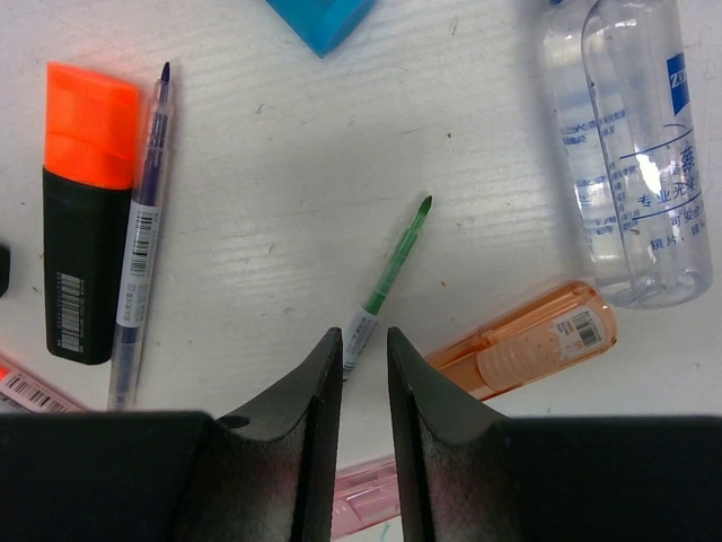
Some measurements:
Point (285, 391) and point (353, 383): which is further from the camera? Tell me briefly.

The more distant is point (353, 383).

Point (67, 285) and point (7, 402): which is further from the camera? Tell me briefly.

The more distant is point (7, 402).

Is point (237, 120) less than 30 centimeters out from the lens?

Yes

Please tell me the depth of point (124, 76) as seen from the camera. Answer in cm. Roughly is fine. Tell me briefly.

The depth is 14 centimeters.

